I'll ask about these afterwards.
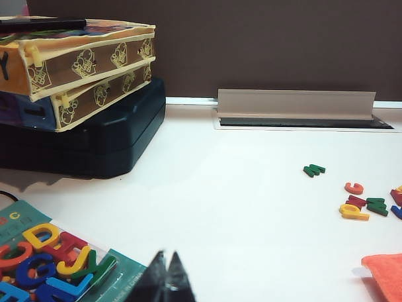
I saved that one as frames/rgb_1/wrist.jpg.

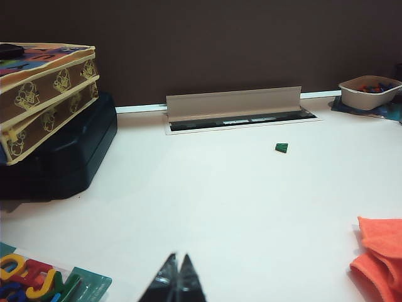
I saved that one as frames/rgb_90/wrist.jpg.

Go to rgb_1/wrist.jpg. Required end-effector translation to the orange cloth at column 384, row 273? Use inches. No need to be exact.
7 to the right, 6 down, 5 forward

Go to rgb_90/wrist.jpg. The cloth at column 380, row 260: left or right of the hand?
right

